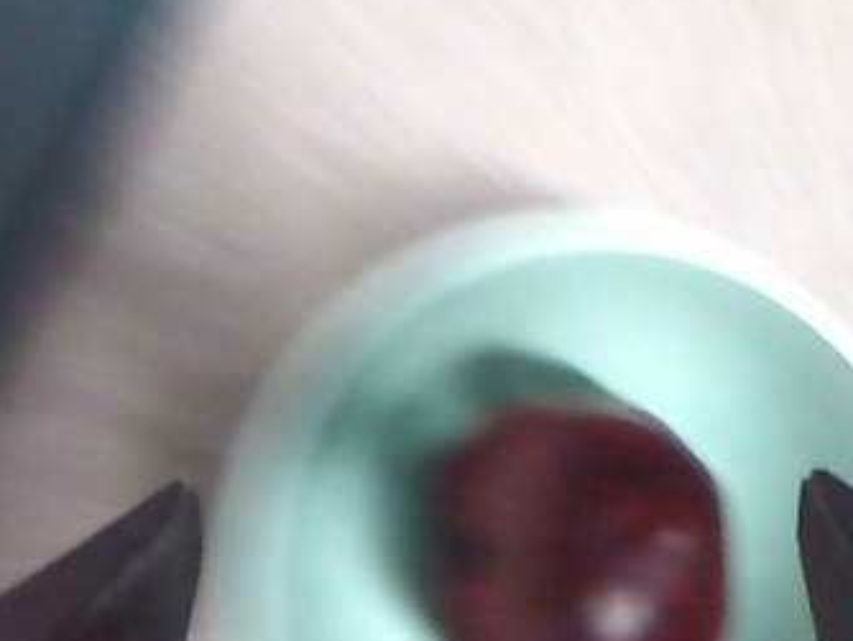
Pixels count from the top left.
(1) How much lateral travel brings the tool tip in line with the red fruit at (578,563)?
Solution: right by 1.1 cm
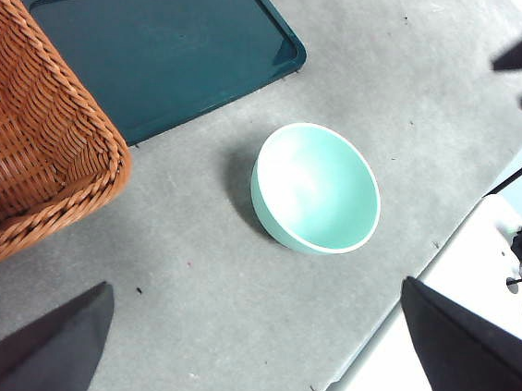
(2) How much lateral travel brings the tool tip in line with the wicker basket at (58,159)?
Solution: left by 14.8 cm
